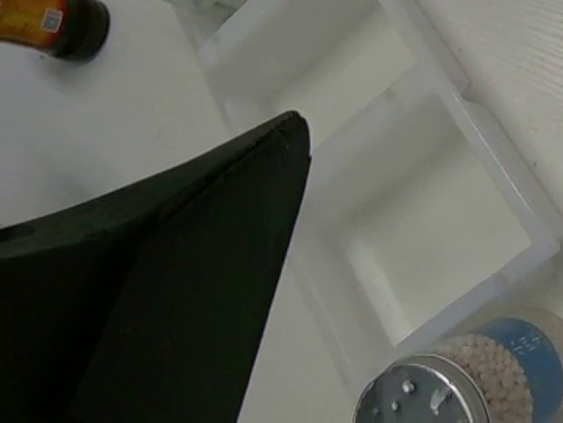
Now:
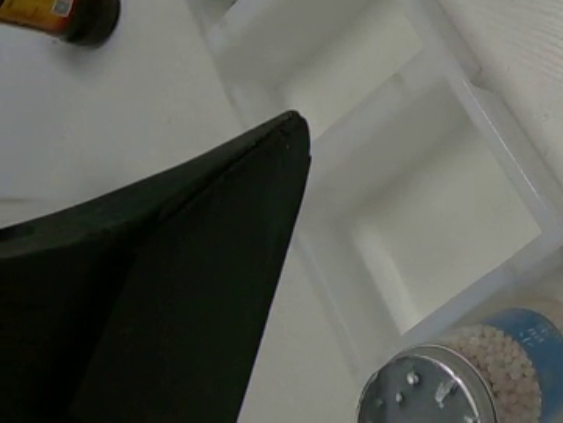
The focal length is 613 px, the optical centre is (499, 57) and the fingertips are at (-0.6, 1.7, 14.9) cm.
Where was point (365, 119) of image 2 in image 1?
[358, 133]
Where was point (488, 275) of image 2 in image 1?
[480, 285]
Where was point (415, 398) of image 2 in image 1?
[410, 406]
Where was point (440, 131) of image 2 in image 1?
[430, 146]
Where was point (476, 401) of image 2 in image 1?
[470, 408]
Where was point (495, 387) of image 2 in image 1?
[488, 395]
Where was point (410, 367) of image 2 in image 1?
[406, 376]
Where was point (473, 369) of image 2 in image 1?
[467, 377]
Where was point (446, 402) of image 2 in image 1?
[441, 409]
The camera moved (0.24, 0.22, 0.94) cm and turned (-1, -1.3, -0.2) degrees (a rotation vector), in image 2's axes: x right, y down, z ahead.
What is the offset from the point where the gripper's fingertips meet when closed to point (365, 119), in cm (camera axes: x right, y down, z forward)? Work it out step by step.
In image 1: (358, 133)
Lens distortion: small
Without the rotation = (358, 133) rotated by (1, 1.3, 0.2) degrees = (373, 121)
Parallax in x = 373 - 365 = 8 px, too small to triangulate
Depth: about 35.7 cm
Right of the camera = (x - centre x) * depth / focal length = (365 - 499) * 35.7 / 613 = -7.8 cm
Down from the camera = (y - centre y) * depth / focal length = (119 - 57) * 35.7 / 613 = 3.6 cm
From the fingertips = (right, down, depth) - fingertips = (-7.8, 3.6, 35.7) - (-0.6, 1.7, 14.9) = (-7.2, 1.9, 20.8) cm
Is that point where the fingertips would close? no
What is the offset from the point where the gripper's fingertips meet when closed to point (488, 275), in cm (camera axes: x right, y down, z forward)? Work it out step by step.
In image 1: (480, 285)
Lens distortion: small
Without the rotation = (480, 285) rotated by (1, 1.3, 0.2) degrees = (493, 273)
Parallax in x = 493 - 488 = 5 px, too small to triangulate
Depth: about 30.7 cm
Right of the camera = (x - centre x) * depth / focal length = (488 - 499) * 30.7 / 613 = -0.6 cm
Down from the camera = (y - centre y) * depth / focal length = (275 - 57) * 30.7 / 613 = 10.9 cm
From the fingertips = (right, down, depth) - fingertips = (-0.6, 10.9, 30.7) - (-0.6, 1.7, 14.9) = (0.0, 9.2, 15.8) cm
Is that point where the fingertips would close? no
